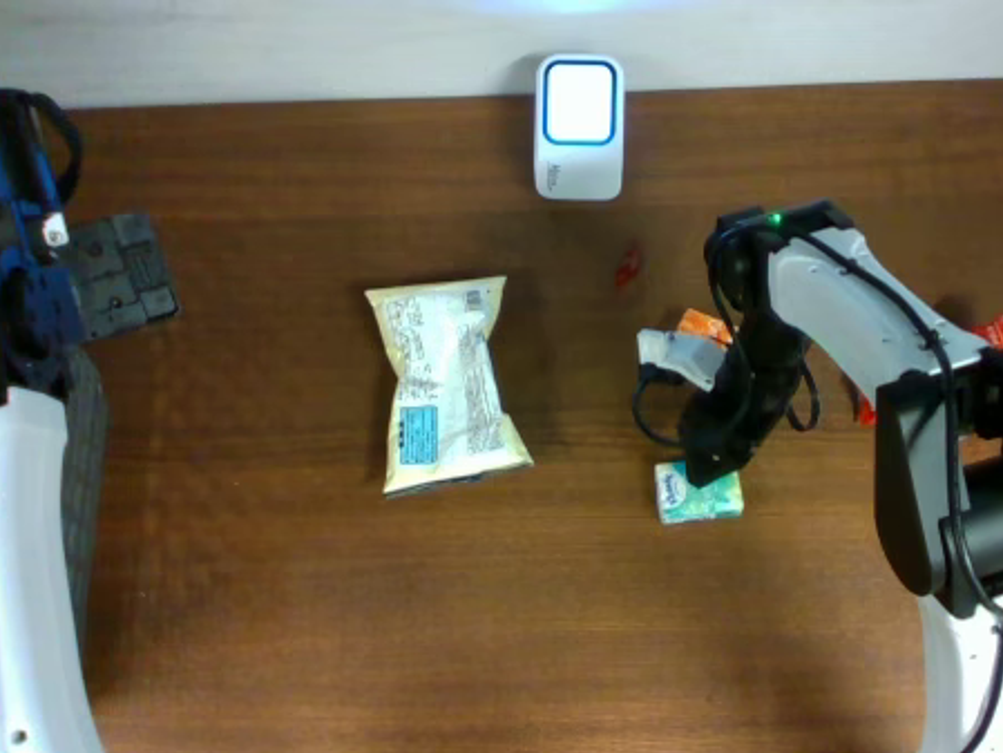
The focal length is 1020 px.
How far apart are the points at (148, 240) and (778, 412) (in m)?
0.50
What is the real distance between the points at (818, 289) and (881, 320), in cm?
6.1
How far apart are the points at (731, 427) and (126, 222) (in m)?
0.46
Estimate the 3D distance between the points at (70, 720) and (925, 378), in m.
0.43
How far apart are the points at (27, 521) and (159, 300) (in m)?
0.24
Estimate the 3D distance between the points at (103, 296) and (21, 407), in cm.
20.1
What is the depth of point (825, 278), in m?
0.65
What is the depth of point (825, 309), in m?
0.65
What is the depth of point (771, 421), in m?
0.84
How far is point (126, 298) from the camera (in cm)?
59.6
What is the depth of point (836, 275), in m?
0.65
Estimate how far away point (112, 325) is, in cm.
59.5
